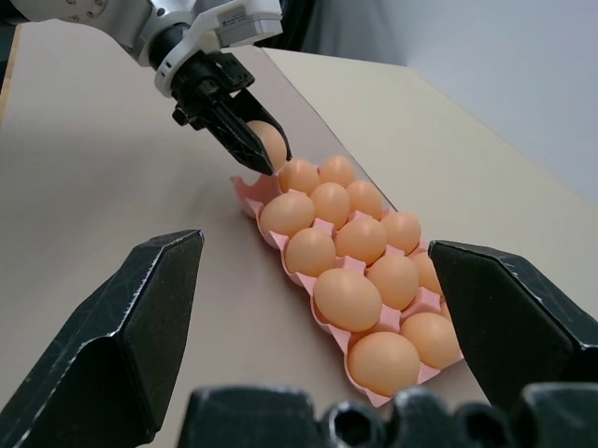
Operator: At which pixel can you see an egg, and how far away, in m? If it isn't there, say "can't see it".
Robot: 272,142, 0.312m
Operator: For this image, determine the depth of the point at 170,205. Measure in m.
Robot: 0.339
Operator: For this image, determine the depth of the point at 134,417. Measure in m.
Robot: 0.065
